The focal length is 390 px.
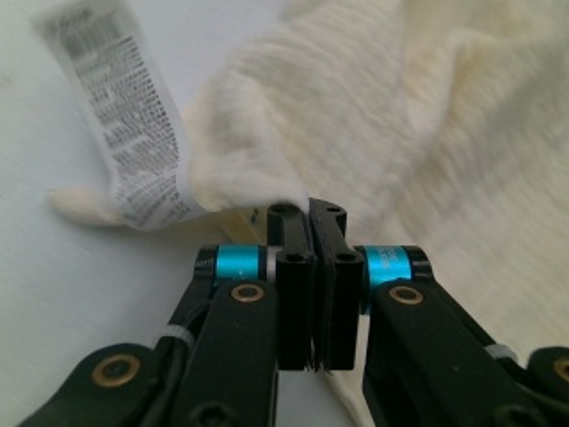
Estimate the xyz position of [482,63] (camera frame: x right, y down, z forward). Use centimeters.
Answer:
(9.2, -7.0, 18.2)

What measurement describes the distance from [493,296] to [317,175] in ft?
0.246

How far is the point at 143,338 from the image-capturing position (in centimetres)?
11.0

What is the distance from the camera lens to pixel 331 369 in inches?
3.19

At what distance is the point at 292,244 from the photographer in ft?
0.280

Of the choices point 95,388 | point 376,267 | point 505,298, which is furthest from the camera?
point 505,298

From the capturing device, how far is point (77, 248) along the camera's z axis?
0.117 m

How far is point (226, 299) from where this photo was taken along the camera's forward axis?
0.070 m

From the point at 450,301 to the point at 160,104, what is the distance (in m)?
0.086

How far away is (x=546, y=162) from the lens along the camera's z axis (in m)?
0.172

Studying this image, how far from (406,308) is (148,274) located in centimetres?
8.0

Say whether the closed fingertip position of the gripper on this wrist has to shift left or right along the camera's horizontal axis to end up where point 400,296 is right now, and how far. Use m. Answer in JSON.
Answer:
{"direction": "right", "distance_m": 0.018}

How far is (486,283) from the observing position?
0.140m

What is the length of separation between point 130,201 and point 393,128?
103mm

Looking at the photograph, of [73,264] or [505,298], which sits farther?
[505,298]

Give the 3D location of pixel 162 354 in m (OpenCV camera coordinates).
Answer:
(-0.019, 0.023, 0.060)

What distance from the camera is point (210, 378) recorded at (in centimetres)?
5.3

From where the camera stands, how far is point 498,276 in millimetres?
142

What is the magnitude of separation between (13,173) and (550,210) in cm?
20.1

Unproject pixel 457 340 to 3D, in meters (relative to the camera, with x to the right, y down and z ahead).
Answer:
(0.027, 0.020, 0.062)

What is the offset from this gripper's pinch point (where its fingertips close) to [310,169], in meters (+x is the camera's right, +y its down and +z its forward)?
(0.005, -0.022, 0.024)

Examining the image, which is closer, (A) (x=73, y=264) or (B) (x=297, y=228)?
(B) (x=297, y=228)

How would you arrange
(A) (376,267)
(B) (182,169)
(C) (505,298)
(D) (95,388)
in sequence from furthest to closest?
(C) (505,298) → (B) (182,169) → (A) (376,267) → (D) (95,388)

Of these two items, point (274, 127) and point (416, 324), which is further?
point (274, 127)

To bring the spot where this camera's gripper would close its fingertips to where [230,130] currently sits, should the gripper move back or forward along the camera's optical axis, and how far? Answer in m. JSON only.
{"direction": "forward", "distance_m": 0.019}

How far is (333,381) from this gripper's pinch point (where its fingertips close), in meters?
0.045
